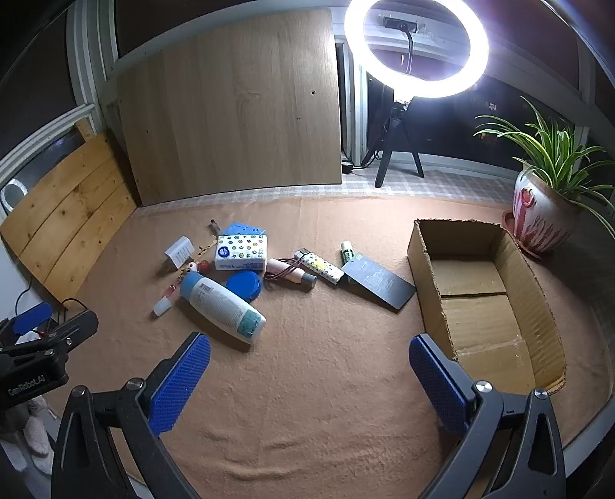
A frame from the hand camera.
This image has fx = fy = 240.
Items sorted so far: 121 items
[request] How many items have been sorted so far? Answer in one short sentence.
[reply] So far, 121 items have been sorted.
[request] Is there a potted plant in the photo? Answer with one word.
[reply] Yes
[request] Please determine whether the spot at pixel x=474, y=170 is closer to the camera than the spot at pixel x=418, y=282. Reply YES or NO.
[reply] NO
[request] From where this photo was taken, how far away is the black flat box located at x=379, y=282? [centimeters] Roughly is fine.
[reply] 31 cm
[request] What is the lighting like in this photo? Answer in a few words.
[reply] Bright ring light, dark outside
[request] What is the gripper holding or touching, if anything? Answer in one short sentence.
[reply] The gripper isn't holding anything.
